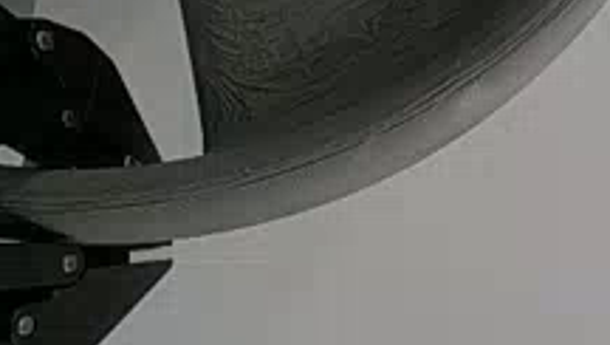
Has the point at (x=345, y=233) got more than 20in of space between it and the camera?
No.
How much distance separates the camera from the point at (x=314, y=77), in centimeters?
13.2cm.
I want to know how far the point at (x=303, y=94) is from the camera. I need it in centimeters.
13.1cm.
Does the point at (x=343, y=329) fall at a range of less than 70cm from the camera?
Yes.
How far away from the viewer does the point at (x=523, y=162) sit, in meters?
0.290m.
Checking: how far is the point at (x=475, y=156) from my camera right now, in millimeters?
291mm.
